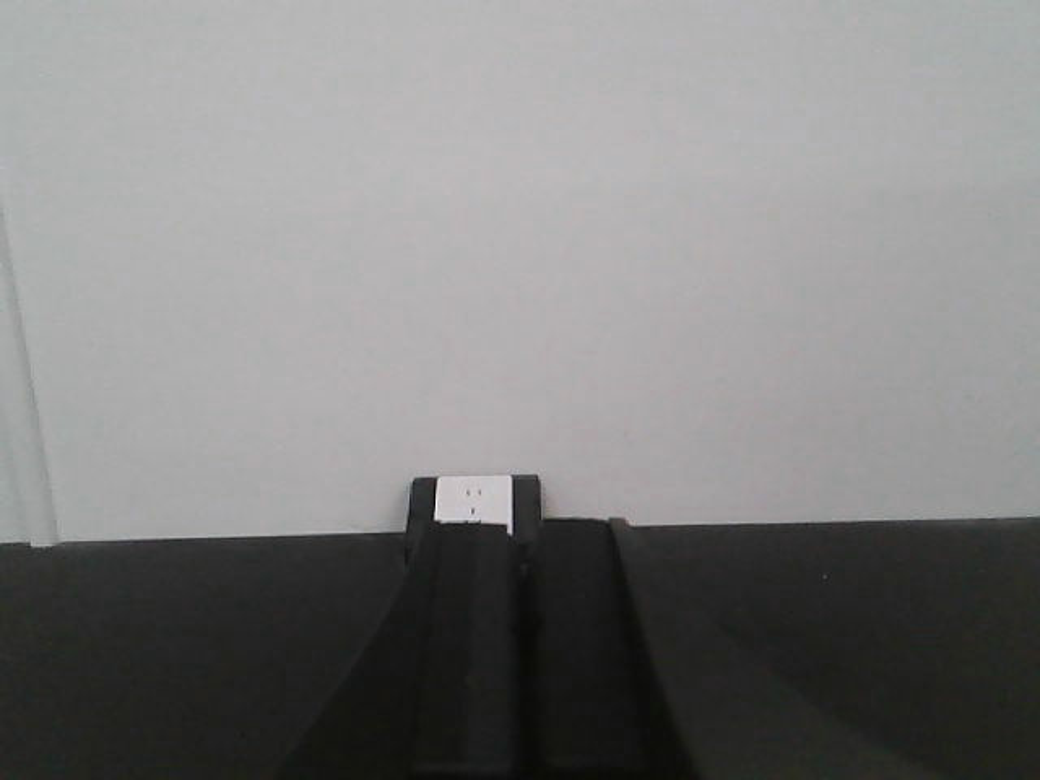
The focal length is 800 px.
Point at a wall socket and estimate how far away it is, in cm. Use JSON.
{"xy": [467, 499], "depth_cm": 87.9}
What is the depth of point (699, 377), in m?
0.884
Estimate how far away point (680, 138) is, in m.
0.830
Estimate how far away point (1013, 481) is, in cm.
90.4
